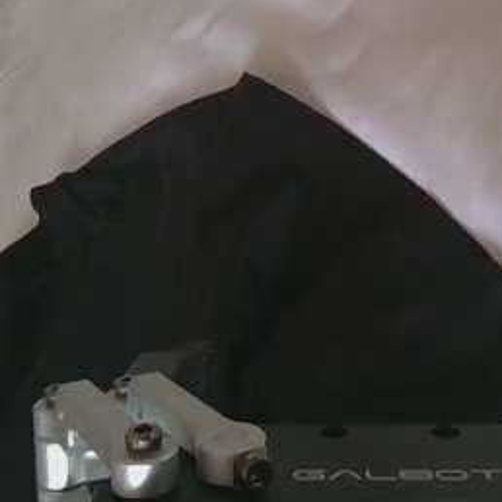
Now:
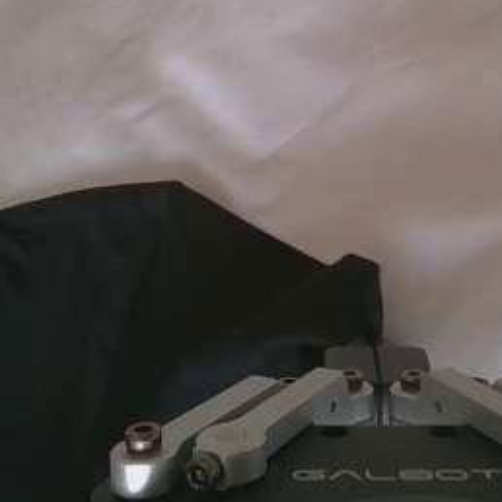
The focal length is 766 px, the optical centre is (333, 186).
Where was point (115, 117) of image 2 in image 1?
[180, 38]
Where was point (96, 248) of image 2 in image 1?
[190, 163]
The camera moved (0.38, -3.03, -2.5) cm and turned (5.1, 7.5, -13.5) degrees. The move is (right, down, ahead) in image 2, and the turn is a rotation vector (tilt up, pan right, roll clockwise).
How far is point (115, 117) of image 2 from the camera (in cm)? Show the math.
Same point in image 1: (180, 38)
Lens distortion: small
Corrected for the turn = (180, 38) rotated by (-5.1, -7.5, 13.5) degrees = (109, 60)
Disparity in y = 60 - 117 = -57 px
Pixels from centre = 60 - 186 = -126 px
Depth = (focal length * move down - pixels from centre * move ahead) / disparity = (766 * (-3.03) - (-126) * (-2.5)) / (-57) = (-2320.98 - 315) / (-57) = -2635.98 / (-57) = 46.2 cm
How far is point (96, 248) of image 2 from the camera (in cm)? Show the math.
Same point in image 1: (190, 163)
Lens distortion: small
Corrected for the turn = (190, 163) rotated by (-5.1, -7.5, 13.5) degrees = (86, 185)
Disparity in y = 185 - 248 = -63 px
Pixels from centre = 185 - 186 = -1 px
Depth = (focal length * move down - pixels from centre * move ahead) / disparity = (766 * (-3.03) - (-1) * (-2.5)) / (-63) = (-2320.98 - 2.5) / (-63) = -2323.48 / (-63) = 36.9 cm
